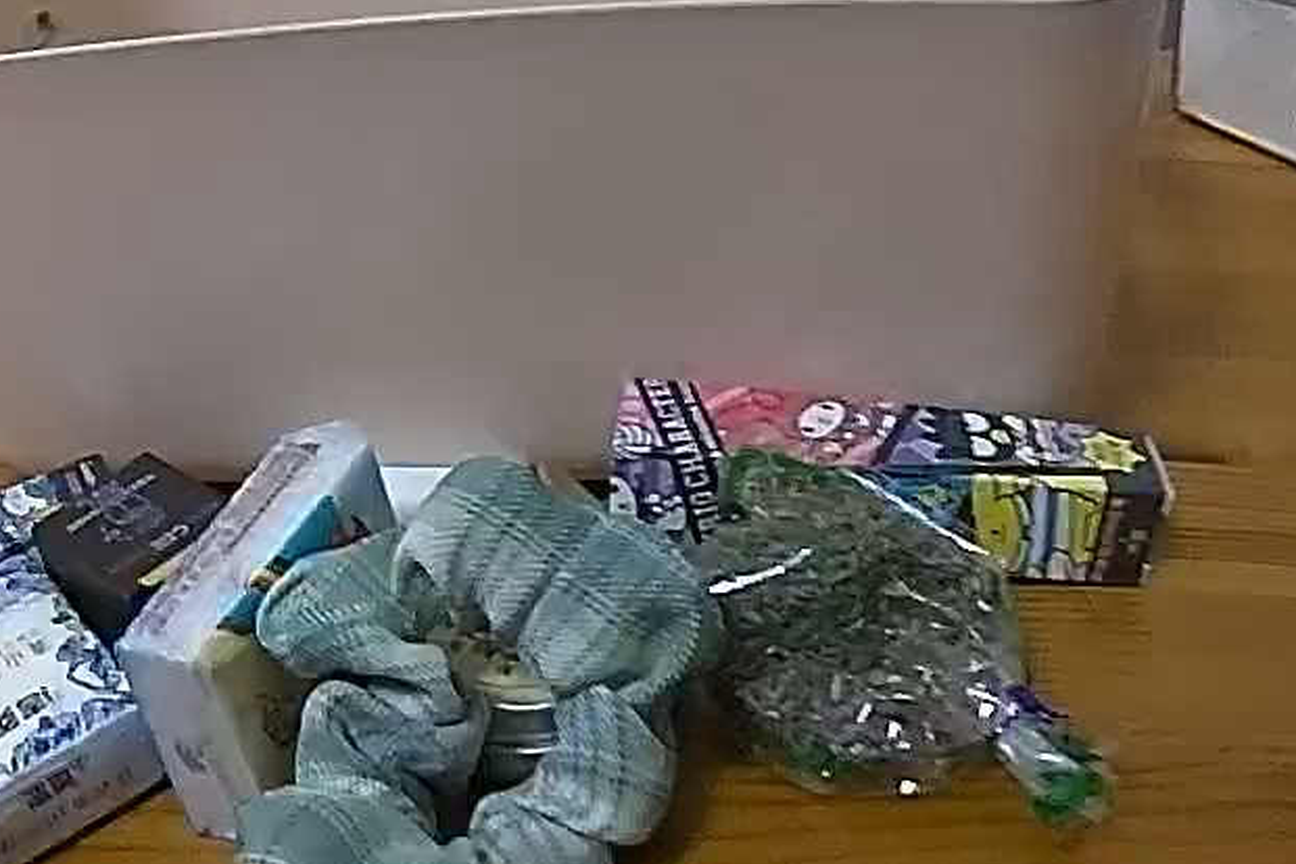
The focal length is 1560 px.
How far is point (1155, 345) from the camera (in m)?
0.40
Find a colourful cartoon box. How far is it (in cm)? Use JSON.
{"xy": [892, 466], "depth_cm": 30.6}
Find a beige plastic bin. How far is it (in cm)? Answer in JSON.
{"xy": [514, 172], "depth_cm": 28.3}
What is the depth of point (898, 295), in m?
0.30
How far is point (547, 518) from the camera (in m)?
0.25
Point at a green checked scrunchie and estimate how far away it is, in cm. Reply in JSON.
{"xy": [474, 737], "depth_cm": 25.8}
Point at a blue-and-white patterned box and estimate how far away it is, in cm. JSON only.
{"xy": [5, 727], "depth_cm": 26.7}
